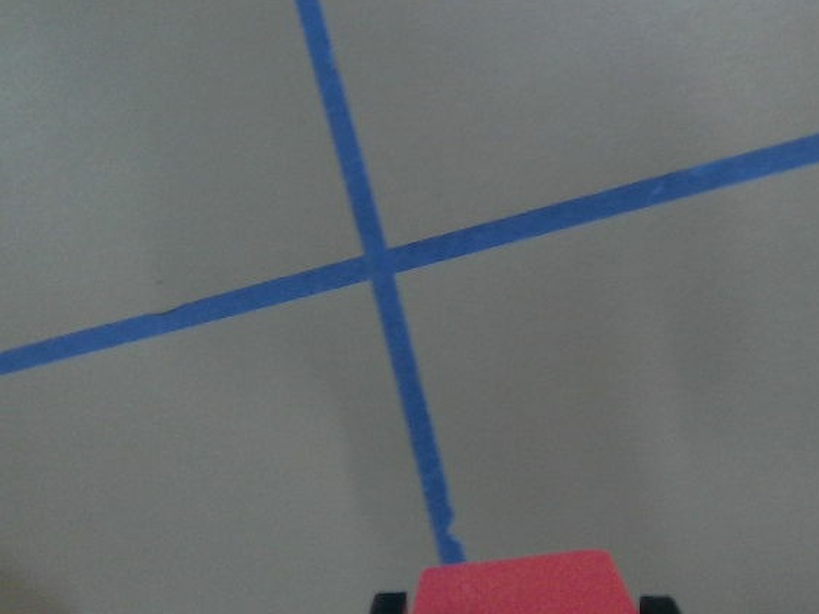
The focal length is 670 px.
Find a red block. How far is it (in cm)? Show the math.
Position in the image: (577, 581)
Edges: (420, 582), (622, 582)
Span in the image = 622 - 420 = 202 px
True span ~ 4.8 cm
Distance from the camera = focal length * true span / span in the image = 670 * 4.8 / 202 = 15.9 cm
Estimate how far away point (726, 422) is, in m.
0.237
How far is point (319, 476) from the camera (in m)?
0.267
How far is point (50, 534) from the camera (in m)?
0.290
